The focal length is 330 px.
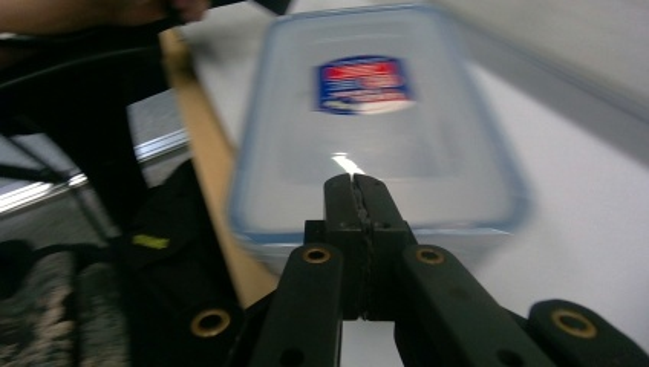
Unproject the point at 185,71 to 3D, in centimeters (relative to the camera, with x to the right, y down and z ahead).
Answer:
(-15.3, -12.5, 36.9)

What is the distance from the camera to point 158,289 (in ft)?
0.88

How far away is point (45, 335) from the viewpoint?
0.20 meters

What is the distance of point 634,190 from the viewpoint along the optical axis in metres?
0.20

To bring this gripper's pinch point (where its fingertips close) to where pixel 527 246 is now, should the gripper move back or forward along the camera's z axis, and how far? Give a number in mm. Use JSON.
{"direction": "forward", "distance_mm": 76}

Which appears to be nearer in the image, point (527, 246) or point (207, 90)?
point (527, 246)

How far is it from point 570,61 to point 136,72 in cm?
42.8

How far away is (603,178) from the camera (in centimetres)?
21.2

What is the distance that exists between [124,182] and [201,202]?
0.16 meters

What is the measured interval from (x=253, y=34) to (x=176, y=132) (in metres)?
1.25

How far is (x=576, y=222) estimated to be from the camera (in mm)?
195

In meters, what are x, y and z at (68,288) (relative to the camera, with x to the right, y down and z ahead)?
(-0.175, 0.072, 0.226)

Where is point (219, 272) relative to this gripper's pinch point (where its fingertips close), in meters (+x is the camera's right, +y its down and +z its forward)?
(-0.102, 0.074, 0.184)

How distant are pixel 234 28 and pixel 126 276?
0.29m

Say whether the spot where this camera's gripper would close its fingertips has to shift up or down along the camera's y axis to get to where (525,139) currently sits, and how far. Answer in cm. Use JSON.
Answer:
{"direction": "up", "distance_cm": 3.8}

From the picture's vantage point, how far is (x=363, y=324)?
172mm

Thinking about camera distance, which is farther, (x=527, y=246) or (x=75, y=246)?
(x=75, y=246)

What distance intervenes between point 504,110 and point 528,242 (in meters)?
0.12

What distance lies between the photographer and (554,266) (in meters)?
0.18

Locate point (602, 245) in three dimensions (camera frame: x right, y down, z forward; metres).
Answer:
(0.156, 0.035, 0.184)

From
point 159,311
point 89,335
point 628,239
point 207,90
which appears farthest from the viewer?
point 207,90

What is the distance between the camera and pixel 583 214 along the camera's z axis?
197 millimetres

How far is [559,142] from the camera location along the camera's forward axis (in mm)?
234

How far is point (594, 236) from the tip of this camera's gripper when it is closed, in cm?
16.6

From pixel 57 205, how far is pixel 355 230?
63.27 inches

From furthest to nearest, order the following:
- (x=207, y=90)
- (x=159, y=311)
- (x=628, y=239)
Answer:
(x=207, y=90) → (x=159, y=311) → (x=628, y=239)

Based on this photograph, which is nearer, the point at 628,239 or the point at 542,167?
the point at 628,239
